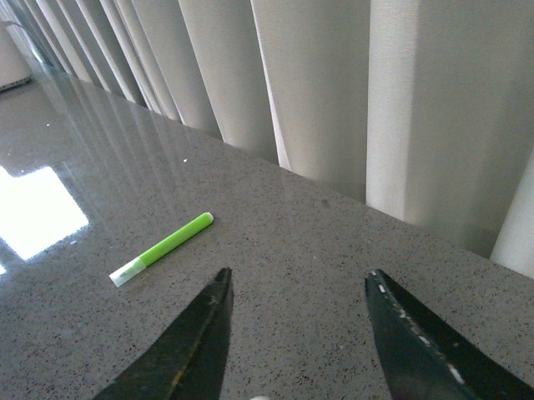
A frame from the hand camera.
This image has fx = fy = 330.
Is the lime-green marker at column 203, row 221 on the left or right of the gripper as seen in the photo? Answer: The answer is left.
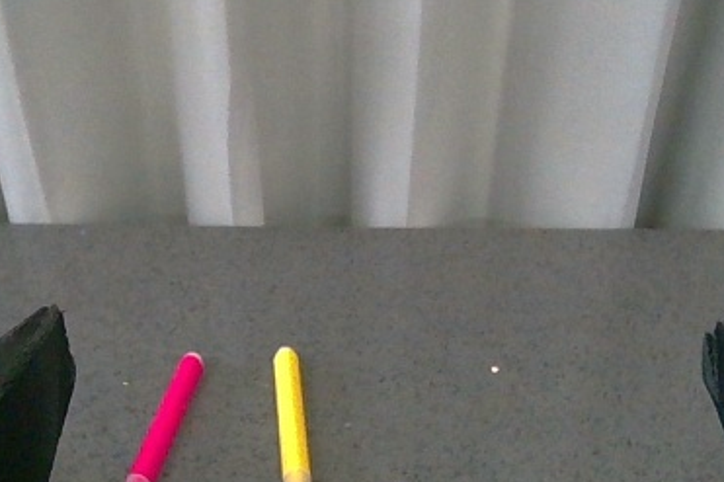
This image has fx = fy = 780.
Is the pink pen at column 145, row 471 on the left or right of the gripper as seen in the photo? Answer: The answer is left.
